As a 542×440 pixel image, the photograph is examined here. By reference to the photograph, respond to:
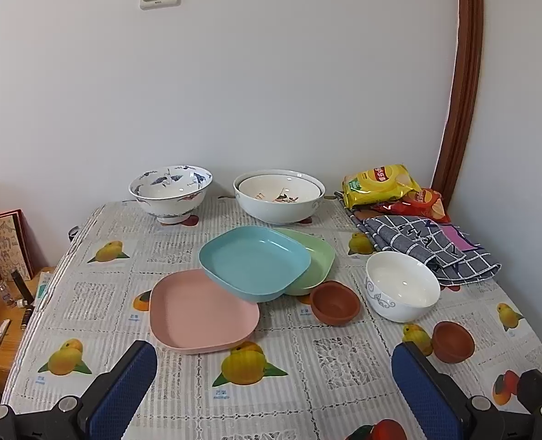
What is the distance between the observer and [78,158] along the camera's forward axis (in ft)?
1.947

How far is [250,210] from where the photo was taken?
560 millimetres

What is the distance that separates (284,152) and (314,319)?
0.447 meters

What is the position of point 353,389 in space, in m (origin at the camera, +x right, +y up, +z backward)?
(0.096, -0.193, -0.273)

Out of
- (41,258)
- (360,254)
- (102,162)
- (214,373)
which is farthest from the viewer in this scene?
(41,258)

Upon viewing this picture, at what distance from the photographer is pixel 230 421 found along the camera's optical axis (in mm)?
234

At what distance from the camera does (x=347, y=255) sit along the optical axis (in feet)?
1.673

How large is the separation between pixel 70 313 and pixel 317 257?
1.381ft

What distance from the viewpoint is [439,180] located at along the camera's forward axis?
0.767 metres

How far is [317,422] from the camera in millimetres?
239

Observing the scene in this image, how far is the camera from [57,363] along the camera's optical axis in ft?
0.839

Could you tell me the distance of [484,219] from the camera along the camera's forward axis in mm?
623

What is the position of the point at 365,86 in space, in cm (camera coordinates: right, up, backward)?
(23.5, 35.2, -64.0)

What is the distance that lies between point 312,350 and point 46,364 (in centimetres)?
36.8

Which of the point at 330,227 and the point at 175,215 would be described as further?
the point at 330,227

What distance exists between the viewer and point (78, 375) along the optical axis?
250 mm

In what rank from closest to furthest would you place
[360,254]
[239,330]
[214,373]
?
[214,373] → [239,330] → [360,254]

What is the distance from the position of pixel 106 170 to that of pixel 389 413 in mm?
763

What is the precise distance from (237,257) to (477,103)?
0.789 m

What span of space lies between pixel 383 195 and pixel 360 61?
0.349m

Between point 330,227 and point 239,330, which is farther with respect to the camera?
point 330,227

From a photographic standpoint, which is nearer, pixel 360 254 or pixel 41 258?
pixel 360 254

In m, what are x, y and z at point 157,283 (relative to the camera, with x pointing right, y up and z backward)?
(-0.164, -0.087, -0.373)
